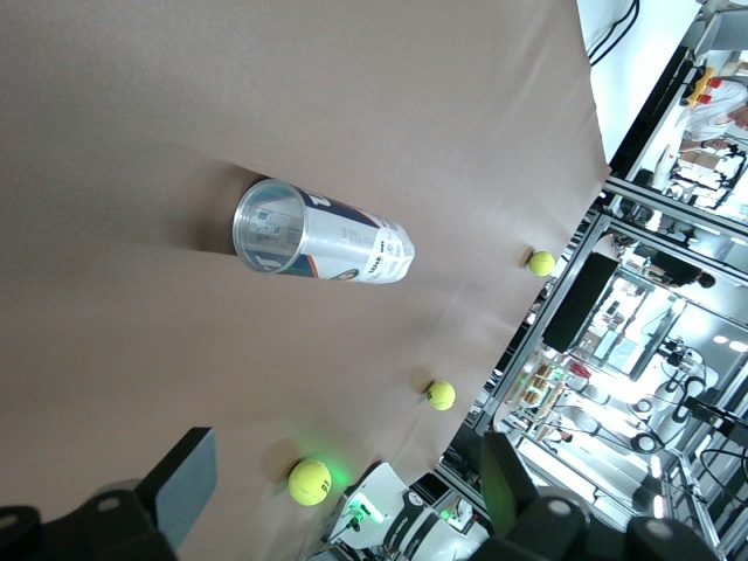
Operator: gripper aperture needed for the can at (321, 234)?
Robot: 7.0 centimetres
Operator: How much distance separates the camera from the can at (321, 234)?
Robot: 36.5 centimetres
